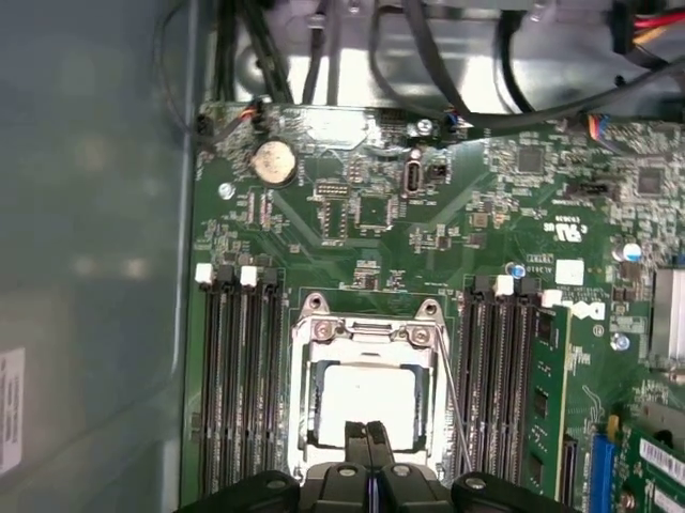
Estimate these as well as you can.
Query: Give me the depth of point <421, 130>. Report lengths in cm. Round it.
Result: 20 cm.
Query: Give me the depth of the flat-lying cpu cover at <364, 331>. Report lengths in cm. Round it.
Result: 20 cm.
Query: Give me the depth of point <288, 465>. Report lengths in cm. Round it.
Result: 21 cm.
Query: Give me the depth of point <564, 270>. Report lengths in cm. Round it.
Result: 20 cm.
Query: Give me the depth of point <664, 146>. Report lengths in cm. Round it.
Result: 20 cm.
